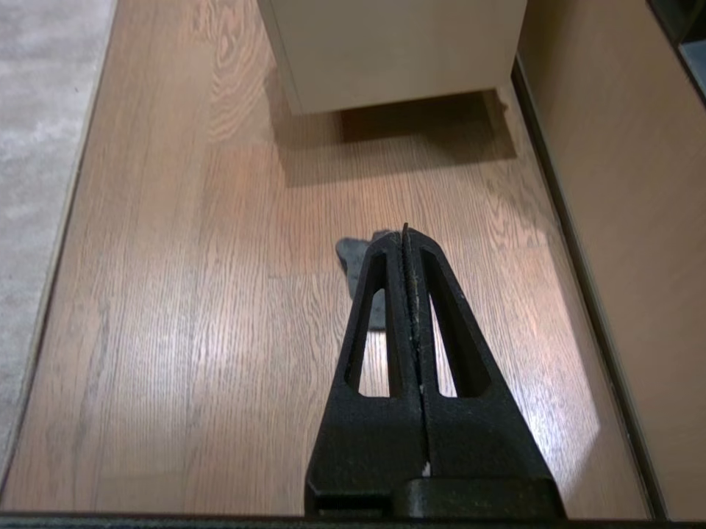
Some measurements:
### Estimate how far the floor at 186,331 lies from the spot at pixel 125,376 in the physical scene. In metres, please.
0.116

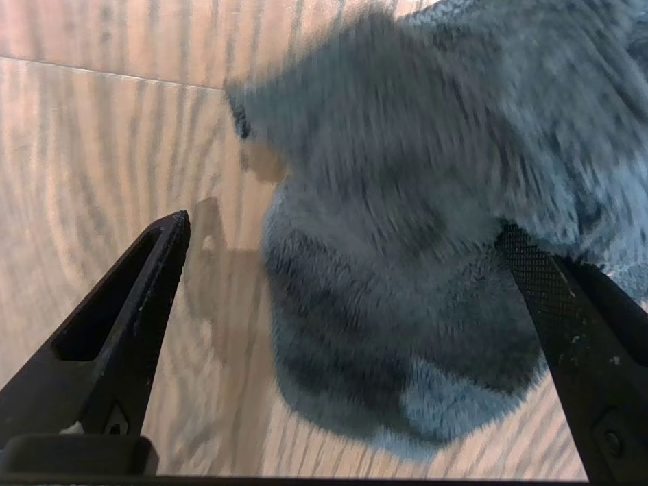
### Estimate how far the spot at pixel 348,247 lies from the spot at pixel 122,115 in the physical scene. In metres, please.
0.085

